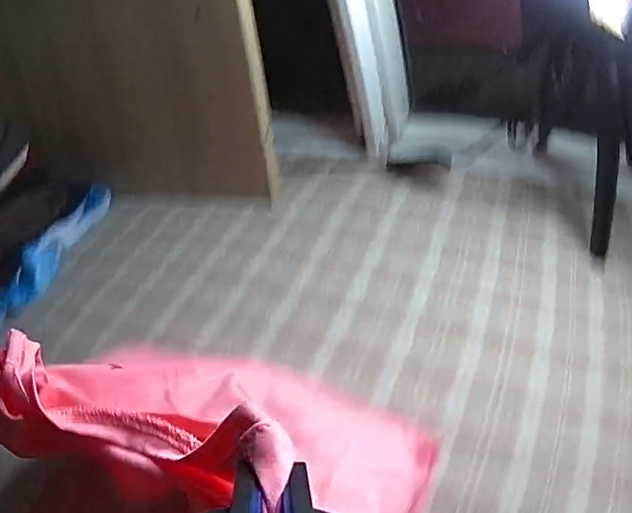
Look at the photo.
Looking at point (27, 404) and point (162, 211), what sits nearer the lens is point (27, 404).
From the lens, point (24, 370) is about 0.18 m away.
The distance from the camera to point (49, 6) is 0.45 m.
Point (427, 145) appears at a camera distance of 0.52 m.
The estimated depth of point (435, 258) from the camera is 0.38 m.
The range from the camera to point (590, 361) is 0.28 m.
